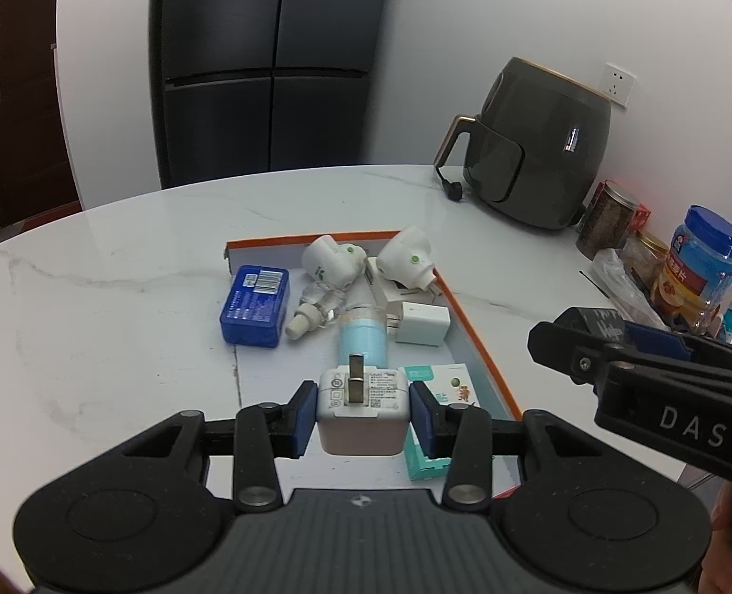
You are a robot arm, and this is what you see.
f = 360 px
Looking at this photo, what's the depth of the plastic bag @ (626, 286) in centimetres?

47.0

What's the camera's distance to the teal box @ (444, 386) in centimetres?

30.4

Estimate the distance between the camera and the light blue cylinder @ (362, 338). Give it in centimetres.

31.4

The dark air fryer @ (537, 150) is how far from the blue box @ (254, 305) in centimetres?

50.3

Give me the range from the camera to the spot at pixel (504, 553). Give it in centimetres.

4.4

